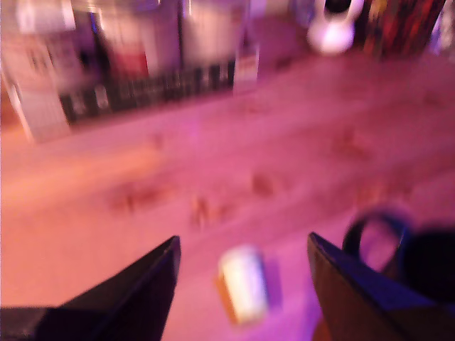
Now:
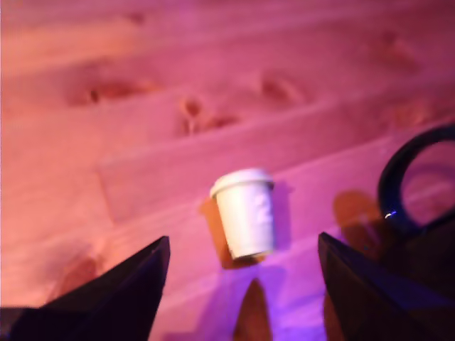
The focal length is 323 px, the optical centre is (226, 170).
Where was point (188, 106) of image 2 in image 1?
[199, 205]
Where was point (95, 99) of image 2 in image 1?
[131, 209]
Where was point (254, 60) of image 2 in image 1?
[245, 164]
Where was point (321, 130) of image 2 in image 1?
[300, 213]
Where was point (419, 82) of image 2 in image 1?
[375, 166]
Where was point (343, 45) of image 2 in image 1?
[312, 145]
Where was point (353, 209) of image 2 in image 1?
hidden
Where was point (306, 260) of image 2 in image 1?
[296, 317]
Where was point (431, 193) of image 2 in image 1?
[390, 255]
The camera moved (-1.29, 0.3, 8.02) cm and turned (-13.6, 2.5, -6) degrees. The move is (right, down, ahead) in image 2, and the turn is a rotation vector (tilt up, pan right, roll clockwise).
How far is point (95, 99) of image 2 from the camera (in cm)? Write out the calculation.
Match in image 1: (131, 209)
Lens distortion: small
With the camera's turn undone = (131, 209) rotated by (13.6, -2.5, 6) degrees = (116, 121)
Parallax in y = 121 − 99 = 22 px
Pixels from centre = 121 − 170 = -49 px
Depth = (focal length × move down − pixels from centre × move ahead) ÷ parallax = (323 × 0.3 − (-49) × 8.02) ÷ 22 = (96.9 − (-392.98)) ÷ 22 = 489.88 ÷ 22 = 22.3 cm
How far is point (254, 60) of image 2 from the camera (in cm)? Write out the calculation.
Match in image 1: (245, 164)
Lens distortion: small
With the camera's turn undone = (245, 164) rotated by (13.6, -2.5, 6) degrees = (236, 87)
Parallax in y = 87 − 60 = 27 px
Pixels from centre = 87 − 170 = -83 px
Depth = (focal length × move down − pixels from centre × move ahead) ÷ parallax = (323 × 0.3 − (-83) × 8.02) ÷ 27 = (96.9 − (-665.66)) ÷ 27 = 762.56 ÷ 27 = 28.2 cm
